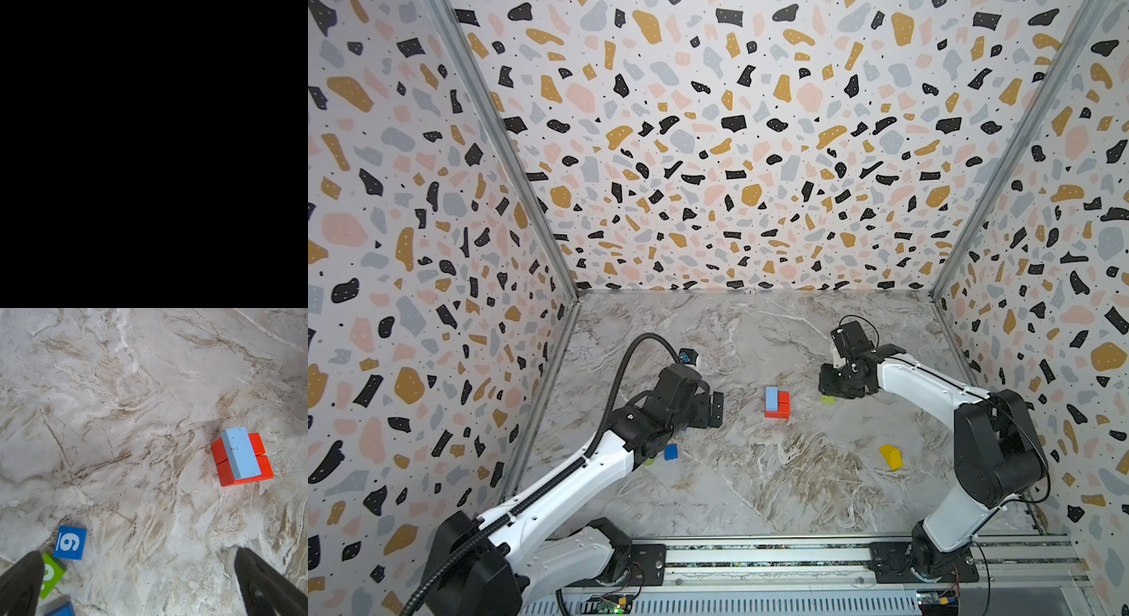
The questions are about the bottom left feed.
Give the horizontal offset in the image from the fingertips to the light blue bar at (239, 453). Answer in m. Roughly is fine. It's 0.13 meters right.
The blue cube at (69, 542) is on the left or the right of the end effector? Left.
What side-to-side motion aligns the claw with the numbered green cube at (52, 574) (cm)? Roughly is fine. From here, 9 centimeters left.
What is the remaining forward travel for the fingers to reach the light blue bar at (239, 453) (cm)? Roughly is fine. 15 centimeters.
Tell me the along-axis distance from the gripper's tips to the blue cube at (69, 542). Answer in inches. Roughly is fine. The blue cube at (69, 542) is 4 inches ahead.
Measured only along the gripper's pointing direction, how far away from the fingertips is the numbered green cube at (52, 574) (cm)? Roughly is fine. 7 centimeters more.
